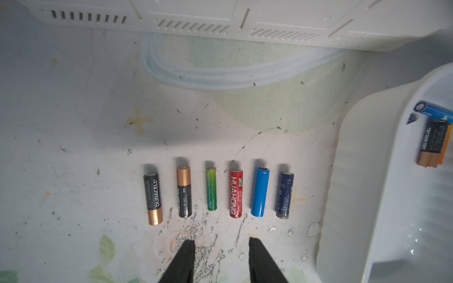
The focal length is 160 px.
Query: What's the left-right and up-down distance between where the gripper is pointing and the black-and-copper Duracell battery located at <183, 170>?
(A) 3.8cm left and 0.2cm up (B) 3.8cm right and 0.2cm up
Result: (A) 3.8cm left and 0.2cm up
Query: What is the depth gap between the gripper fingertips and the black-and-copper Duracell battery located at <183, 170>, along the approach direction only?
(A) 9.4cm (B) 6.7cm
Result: (B) 6.7cm
